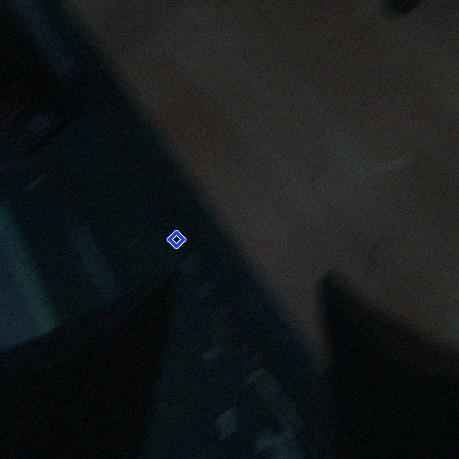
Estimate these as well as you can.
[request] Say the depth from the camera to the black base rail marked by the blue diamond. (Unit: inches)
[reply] I'd estimate 11.9 inches.
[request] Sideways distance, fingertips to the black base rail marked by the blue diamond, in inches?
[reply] Probably 2.3 inches left.
